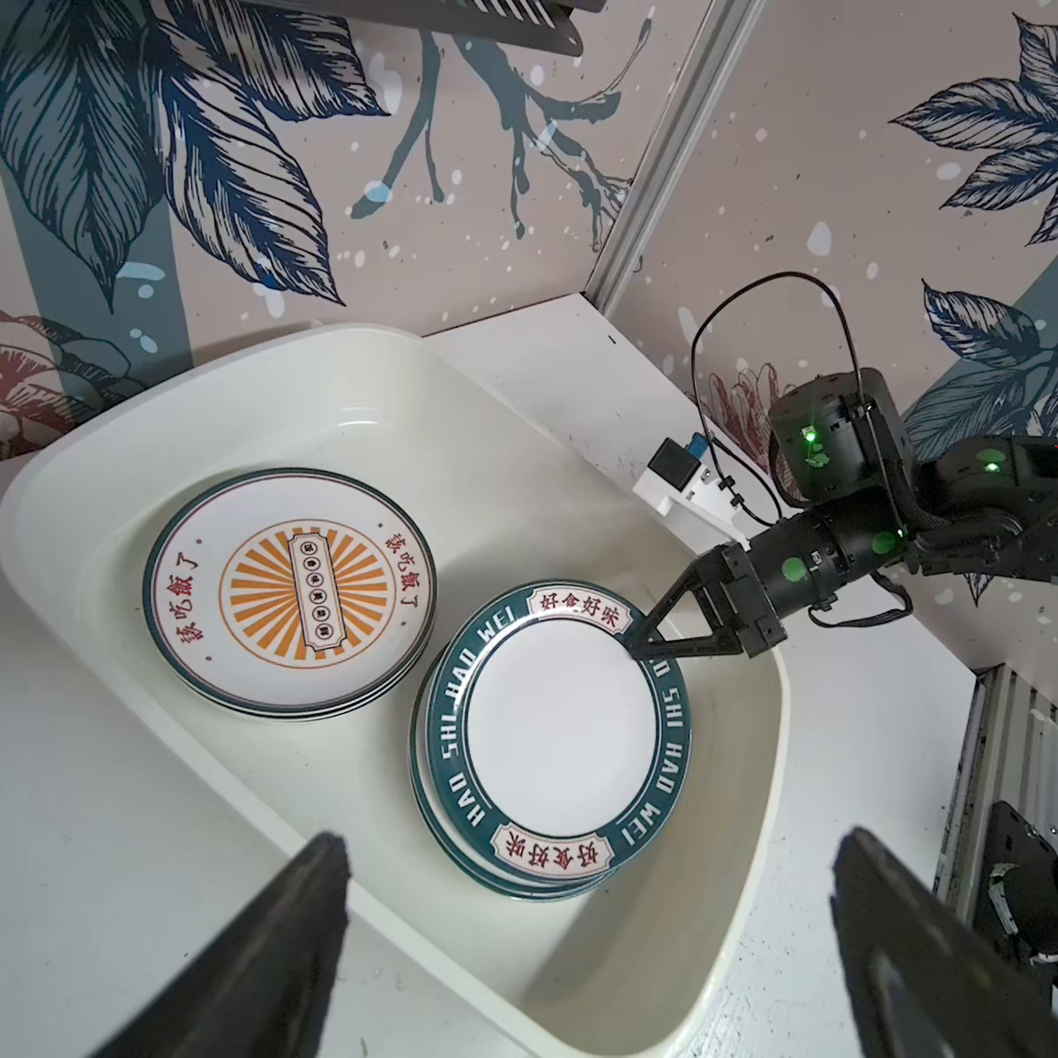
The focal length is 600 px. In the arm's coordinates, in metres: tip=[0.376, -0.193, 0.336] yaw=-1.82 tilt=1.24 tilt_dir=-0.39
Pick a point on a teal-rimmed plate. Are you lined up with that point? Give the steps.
Teal-rimmed plate: at (562, 724)
Where the gripper would land if it went straight down: (349, 1038)
Offset right in the image ≈ 0.097 m
Offset up in the image ≈ 0.155 m
Image right, in the arm's axes = (cos(yaw), sin(yaw)) = (cos(-1.82), sin(-1.82)) = (-0.247, -0.969)
Image up, in the arm's axes = (-sin(yaw), cos(yaw)) = (0.969, -0.247)
Move = offset right · image right + offset up · image up = 0.097 · (-0.247, -0.969) + 0.155 · (0.969, -0.247) = (0.126, -0.132) m
Target = tip + move = (0.376, -0.193) + (0.126, -0.132) = (0.502, -0.325) m
Length of the move = √(0.126² + (-0.132)²) = 0.182 m
Lined up (within 0.02 m)? 0.182 ≥ 0.02, so no
